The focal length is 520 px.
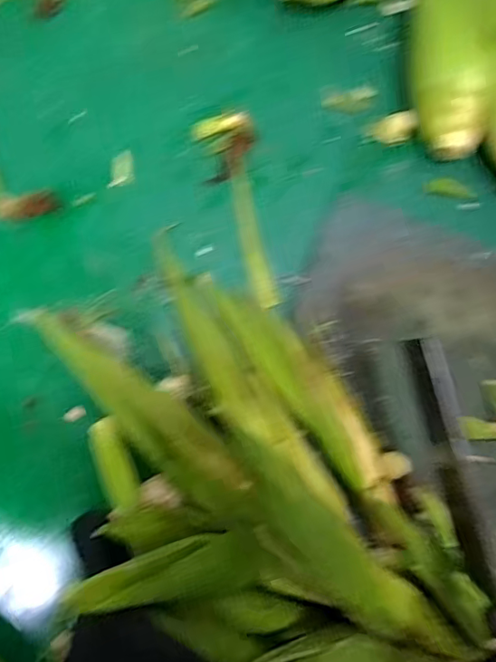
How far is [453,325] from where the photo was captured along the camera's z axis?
54.7 centimetres

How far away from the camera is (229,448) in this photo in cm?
45.1

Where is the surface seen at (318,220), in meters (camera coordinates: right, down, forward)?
(0.073, -0.117, 0.553)

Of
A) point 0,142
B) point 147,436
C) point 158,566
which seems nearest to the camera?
point 158,566

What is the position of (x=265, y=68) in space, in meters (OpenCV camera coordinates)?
(0.019, -0.288, 0.556)

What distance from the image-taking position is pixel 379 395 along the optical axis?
1.684 feet

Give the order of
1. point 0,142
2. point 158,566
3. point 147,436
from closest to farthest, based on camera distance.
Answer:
point 158,566, point 147,436, point 0,142

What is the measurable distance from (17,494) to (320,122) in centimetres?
49.8

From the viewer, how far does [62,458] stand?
1.759ft

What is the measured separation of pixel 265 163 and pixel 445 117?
18.8 centimetres

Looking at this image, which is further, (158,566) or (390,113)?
(390,113)

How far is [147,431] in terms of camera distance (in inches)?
18.46

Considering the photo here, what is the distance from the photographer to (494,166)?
55.4 centimetres

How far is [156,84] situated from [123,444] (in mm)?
385

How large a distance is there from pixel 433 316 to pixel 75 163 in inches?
16.08

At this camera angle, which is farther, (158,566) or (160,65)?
(160,65)

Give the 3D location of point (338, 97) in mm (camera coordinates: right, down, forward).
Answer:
(97, -253, 557)

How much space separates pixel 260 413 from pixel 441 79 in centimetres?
38.6

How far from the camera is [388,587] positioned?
43.7cm

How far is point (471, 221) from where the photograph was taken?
56.3cm

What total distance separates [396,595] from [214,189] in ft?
1.321

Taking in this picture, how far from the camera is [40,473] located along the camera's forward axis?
53.2 centimetres
